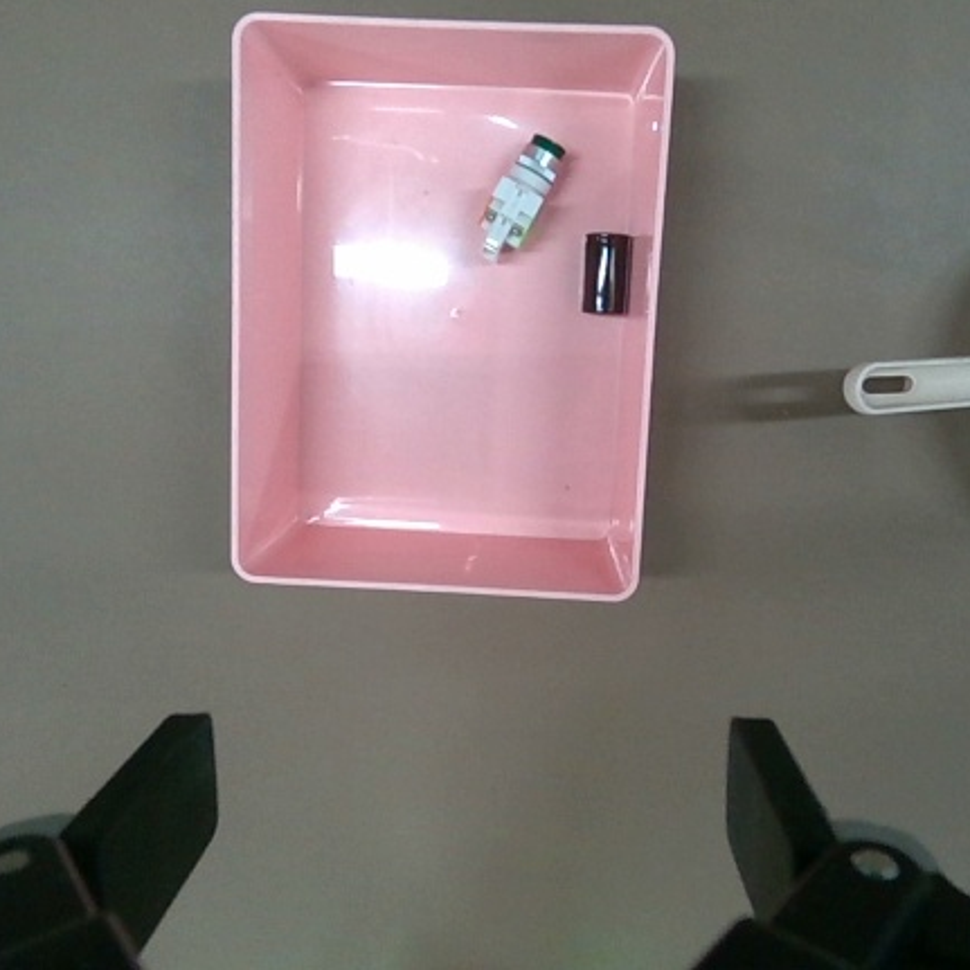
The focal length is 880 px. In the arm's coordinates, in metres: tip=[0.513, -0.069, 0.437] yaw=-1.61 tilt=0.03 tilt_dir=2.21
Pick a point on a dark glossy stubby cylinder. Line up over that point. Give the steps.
Dark glossy stubby cylinder: pixel (606, 250)
Going straight down, the gripper lands at: (528, 460)
Error right in the picture ≈ 0.054 m
Error up in the picture ≈ 0.139 m
Picture right, in the arm's axes = (cos(yaw), sin(yaw)) = (cos(-1.61), sin(-1.61)) = (-0.039, -0.999)
Picture up, in the arm's axes = (-sin(yaw), cos(yaw)) = (0.999, -0.039)
Move = error right × picture right + error up × picture up = 0.054 × (-0.039, -0.999) + 0.139 × (0.999, -0.039) = (0.137, -0.059) m
New position = tip + move = (0.513, -0.069) + (0.137, -0.059) = (0.650, -0.128) m
Length of the move = √(0.137² + (-0.059)²) = 0.149 m
Already lined up (within 0.02 m)? 0.149 ≥ 0.02, so no
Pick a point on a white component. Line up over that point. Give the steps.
White component: pixel (516, 199)
Going straight down, the gripper lands at: (528, 460)
Error right in the picture ≈ -0.003 m
Error up in the picture ≈ 0.172 m
Picture right, in the arm's axes = (cos(yaw), sin(yaw)) = (cos(-1.61), sin(-1.61)) = (-0.039, -0.999)
Picture up, in the arm's axes = (-sin(yaw), cos(yaw)) = (0.999, -0.039)
Move = error right × picture right + error up × picture up = -0.003 × (-0.039, -0.999) + 0.172 × (0.999, -0.039) = (0.172, -0.004) m
New position = tip + move = (0.513, -0.069) + (0.172, -0.004) = (0.685, -0.073) m
Length of the move = √(0.172² + (-0.004)²) = 0.172 m
Already lined up (within 0.02 m)? 0.172 ≥ 0.02, so no
